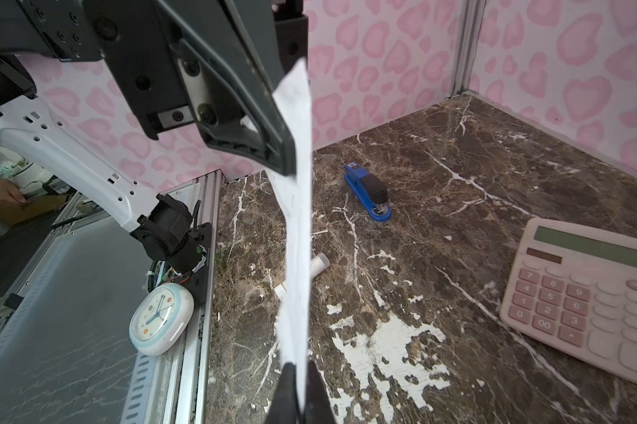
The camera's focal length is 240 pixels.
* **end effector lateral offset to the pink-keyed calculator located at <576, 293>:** 32 cm to the right
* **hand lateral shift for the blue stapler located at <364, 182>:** 13 cm to the right
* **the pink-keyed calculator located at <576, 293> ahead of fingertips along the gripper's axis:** 15 cm
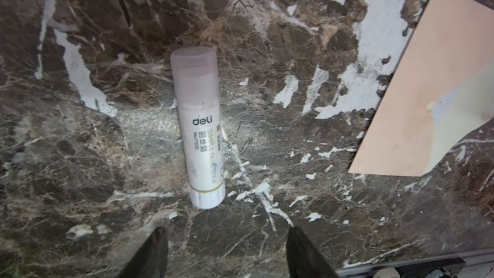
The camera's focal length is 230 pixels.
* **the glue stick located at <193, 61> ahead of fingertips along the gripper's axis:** 5 cm
